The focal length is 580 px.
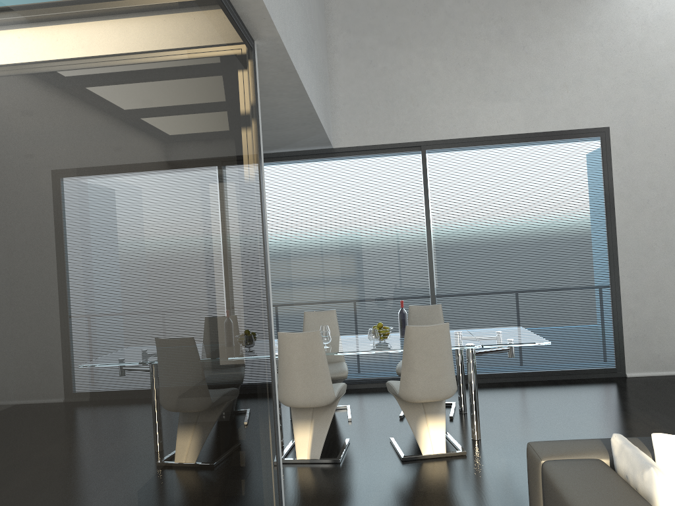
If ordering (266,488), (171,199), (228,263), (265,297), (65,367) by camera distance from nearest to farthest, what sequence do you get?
1. (65,367)
2. (171,199)
3. (228,263)
4. (266,488)
5. (265,297)

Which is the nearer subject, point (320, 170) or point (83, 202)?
point (83, 202)

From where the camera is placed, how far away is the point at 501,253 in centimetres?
640

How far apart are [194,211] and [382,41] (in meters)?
5.09

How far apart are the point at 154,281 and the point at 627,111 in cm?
612

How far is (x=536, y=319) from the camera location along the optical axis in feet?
20.9

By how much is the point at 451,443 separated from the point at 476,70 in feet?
13.2

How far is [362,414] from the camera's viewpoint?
5452 mm

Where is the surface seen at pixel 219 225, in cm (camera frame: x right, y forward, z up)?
(-47, 234, 11)

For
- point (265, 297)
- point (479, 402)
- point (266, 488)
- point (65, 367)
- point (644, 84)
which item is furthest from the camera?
point (644, 84)

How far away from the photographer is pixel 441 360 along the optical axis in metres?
4.16

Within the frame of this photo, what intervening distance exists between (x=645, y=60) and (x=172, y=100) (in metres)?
6.05

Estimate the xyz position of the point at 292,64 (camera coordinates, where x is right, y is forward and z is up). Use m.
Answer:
(-0.28, 3.67, 1.19)

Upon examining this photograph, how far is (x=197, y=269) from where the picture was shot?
79.8 inches

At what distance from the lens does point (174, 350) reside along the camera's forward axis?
1761 millimetres

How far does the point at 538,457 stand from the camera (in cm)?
226

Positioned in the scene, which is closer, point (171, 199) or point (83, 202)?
point (83, 202)

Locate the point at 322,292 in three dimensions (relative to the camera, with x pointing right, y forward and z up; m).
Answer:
(-0.17, 6.54, -0.45)

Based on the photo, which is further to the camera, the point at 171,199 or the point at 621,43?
the point at 621,43

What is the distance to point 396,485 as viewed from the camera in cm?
372

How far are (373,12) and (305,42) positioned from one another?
2446mm

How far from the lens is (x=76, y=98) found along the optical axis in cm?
128

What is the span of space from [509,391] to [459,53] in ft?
12.0
